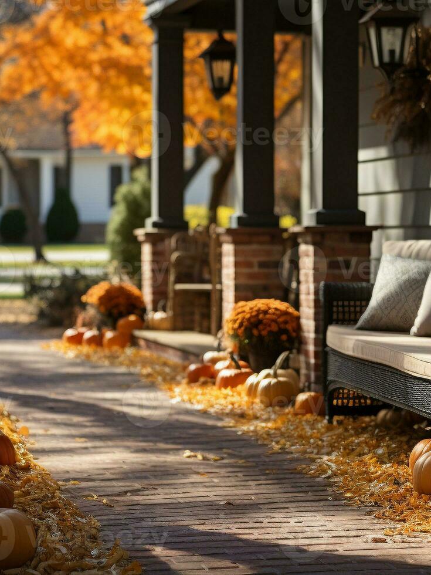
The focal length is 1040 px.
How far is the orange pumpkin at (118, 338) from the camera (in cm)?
1035.2
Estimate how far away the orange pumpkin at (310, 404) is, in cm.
653.9
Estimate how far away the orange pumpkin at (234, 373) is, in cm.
748.0
